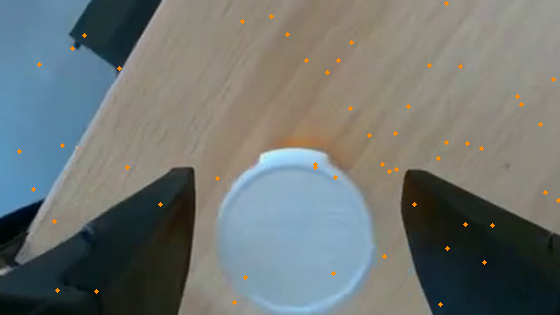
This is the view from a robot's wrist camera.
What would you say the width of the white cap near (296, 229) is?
0.027 m
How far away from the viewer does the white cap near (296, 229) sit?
0.082 m
